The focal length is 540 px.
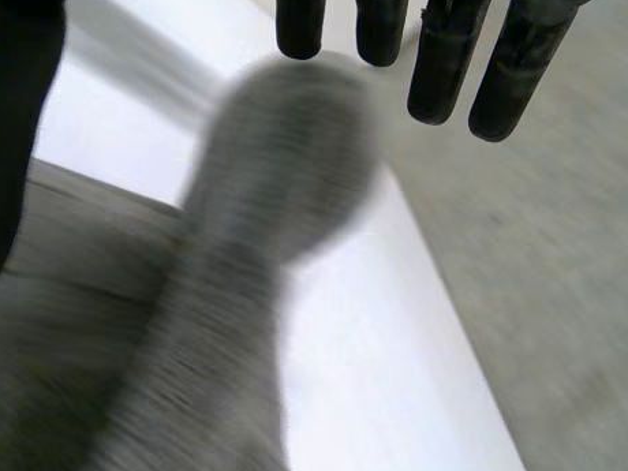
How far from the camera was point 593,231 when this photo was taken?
2.131ft

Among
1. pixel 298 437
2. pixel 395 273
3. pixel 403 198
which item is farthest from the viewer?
pixel 403 198

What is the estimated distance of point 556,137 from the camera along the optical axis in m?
0.708

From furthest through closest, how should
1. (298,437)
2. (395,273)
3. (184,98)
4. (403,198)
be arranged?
(403,198) → (395,273) → (184,98) → (298,437)

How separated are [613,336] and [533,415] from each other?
0.409ft

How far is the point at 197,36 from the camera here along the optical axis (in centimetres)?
54.0

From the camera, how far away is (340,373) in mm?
403

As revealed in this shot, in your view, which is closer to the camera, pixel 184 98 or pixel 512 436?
pixel 184 98

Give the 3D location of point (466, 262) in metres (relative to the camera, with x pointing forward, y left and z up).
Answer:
(0.731, -0.201, -0.037)

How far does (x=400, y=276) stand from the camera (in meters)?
0.617

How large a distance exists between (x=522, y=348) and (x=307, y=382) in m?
0.390

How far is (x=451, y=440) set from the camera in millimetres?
497

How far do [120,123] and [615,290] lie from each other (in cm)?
55.0

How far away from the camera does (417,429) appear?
0.454 meters

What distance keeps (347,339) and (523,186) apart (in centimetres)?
39.6

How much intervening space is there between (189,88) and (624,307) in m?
0.514

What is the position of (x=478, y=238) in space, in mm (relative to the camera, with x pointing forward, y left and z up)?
(730, -217, -4)

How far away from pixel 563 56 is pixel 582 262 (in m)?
0.279

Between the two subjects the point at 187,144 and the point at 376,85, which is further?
the point at 376,85

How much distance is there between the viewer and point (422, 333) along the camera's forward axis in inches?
22.73

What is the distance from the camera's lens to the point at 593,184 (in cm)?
66.5

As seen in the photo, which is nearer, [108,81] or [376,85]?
[108,81]

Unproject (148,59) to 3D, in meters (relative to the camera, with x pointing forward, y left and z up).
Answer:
(0.431, 0.135, 0.143)
